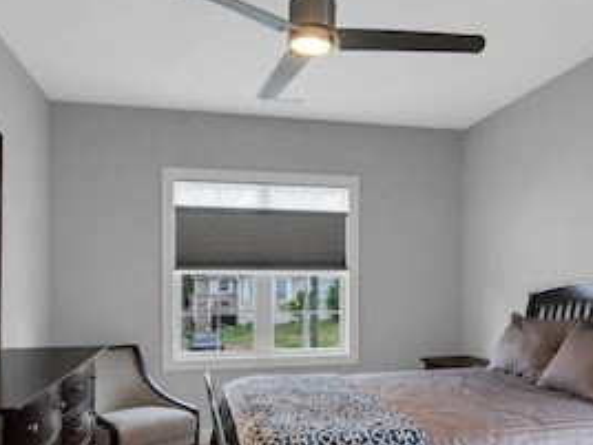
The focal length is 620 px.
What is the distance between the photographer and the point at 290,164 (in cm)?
532

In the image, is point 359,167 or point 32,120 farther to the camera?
point 359,167

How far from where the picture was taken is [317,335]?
5384mm

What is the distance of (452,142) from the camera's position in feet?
18.7

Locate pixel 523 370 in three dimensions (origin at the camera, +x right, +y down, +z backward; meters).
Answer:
(1.38, 0.90, -3.60)

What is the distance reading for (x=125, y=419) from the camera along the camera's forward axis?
13.2 ft

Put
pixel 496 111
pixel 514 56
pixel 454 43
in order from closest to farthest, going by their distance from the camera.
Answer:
pixel 454 43 → pixel 514 56 → pixel 496 111

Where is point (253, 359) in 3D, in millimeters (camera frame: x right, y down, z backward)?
(-354, 1174, -5140)

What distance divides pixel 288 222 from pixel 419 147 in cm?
138

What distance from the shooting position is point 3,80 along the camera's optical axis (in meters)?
3.80

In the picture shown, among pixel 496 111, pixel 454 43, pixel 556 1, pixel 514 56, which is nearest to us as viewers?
pixel 454 43

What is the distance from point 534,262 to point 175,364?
115 inches

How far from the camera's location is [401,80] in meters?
4.39

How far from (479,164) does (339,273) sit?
60.0 inches

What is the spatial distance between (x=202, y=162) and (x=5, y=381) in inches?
121

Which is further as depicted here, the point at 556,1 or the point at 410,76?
the point at 410,76

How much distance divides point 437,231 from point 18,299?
345 cm

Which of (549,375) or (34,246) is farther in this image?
(34,246)

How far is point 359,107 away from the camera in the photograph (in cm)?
502

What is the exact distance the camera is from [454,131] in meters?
5.72

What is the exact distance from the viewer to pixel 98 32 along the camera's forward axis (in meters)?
3.69

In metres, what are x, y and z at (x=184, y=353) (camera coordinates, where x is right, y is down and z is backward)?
(-0.91, 1.10, -5.08)

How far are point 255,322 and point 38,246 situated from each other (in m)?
1.79
